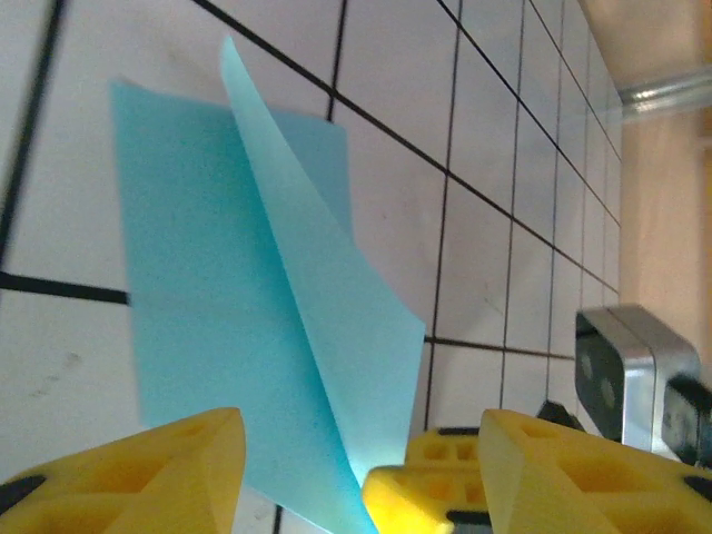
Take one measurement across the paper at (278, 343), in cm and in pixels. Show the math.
Actual span ~ 15.8 cm
Edge pixels: (256, 92), (294, 511)
Span in the image = sqrt((294 - 256)**2 + (511 - 92)**2) = 421 px
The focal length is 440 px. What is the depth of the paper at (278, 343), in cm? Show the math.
Depth = focal length * actual span / span in the image = 440 * 15.8 / 421 = 16.5 cm
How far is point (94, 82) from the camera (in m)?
0.120
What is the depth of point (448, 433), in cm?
19.3
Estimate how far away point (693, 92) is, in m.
0.651
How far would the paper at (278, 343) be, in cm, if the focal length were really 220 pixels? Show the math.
Depth = focal length * actual span / span in the image = 220 * 15.8 / 421 = 8.3 cm
